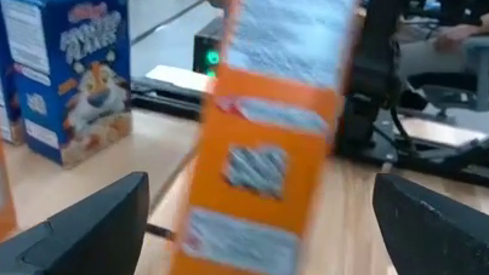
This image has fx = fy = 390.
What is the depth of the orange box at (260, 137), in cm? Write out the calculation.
Real size ≈ 4.0 cm
Opposite edges: (203, 123), (328, 154)
Size in pixels = √((328 − 203)² + (154 − 123)²) = 129 px
Depth = focal length × real size ÷ size in pixels = 390 × 4.0 ÷ 129 = 12.1 cm
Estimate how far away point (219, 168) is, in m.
0.12
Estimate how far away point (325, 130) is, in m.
0.12
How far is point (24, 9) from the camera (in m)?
0.23
